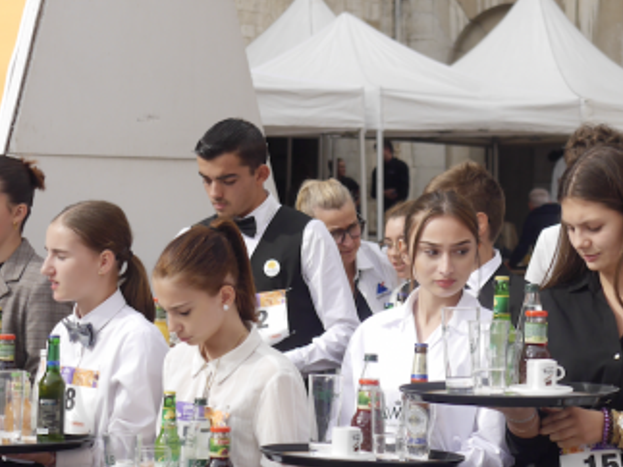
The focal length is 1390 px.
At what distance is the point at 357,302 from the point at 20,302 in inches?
79.6

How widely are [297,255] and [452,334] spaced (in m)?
1.29

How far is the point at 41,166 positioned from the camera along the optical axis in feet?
18.9

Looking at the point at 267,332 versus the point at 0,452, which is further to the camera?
the point at 267,332

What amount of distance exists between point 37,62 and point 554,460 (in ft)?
10.4

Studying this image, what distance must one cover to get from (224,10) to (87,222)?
7.75 ft

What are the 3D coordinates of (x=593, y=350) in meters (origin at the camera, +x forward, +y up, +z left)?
(3.48, -0.30, -0.71)

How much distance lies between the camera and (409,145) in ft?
65.8

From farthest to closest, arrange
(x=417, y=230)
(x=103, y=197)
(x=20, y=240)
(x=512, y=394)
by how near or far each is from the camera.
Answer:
(x=103, y=197) > (x=20, y=240) > (x=417, y=230) > (x=512, y=394)

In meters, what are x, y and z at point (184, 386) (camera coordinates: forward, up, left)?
(3.94, -0.43, 0.35)

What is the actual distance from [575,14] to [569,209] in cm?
1598

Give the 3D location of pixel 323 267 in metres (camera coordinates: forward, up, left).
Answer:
(5.03, -0.12, -0.04)

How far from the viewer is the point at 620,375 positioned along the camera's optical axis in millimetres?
3433

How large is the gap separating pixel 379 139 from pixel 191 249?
8.44 m

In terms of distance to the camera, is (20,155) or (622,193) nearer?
(622,193)

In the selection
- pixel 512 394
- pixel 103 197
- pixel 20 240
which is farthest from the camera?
pixel 103 197

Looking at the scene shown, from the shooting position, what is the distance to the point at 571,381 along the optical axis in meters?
3.48

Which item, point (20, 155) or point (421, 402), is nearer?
point (421, 402)

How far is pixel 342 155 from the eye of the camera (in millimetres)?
19011

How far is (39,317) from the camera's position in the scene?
15.4 feet

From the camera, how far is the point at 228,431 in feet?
11.7

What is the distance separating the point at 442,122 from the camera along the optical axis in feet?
40.1

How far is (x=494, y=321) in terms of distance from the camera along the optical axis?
3.54 m
